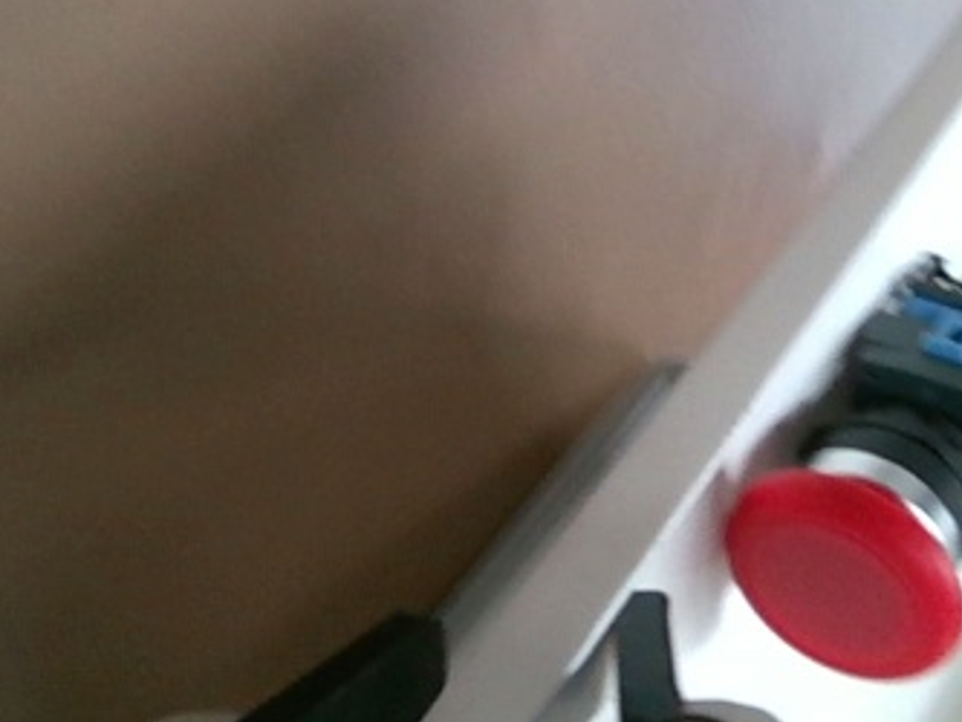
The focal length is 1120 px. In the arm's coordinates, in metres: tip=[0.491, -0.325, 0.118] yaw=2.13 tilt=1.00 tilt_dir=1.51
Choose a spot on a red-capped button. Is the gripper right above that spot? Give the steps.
Red-capped button: at (833, 561)
Where the gripper would land: (60, 329)
Error right in the image: about 0.046 m
Error up in the image: about -0.004 m
Image right, in the arm's axes = (cos(yaw), sin(yaw)) = (cos(2.13), sin(2.13)) = (-0.531, 0.848)
Image up, in the arm's axes = (-sin(yaw), cos(yaw)) = (-0.848, -0.531)
Move = error right * image right + error up * image up = 0.046 * (-0.531, 0.848) + (-0.004) * (-0.848, -0.531) = (-0.021, 0.041) m
Target = tip + move = (0.491, -0.325) + (-0.021, 0.041) = (0.470, -0.284) m
Distance to move = sqrt((-0.021)^2 + 0.041^2) = 0.046 m
Lined up (within 0.02 m)? 0.046 >= 0.02, so no
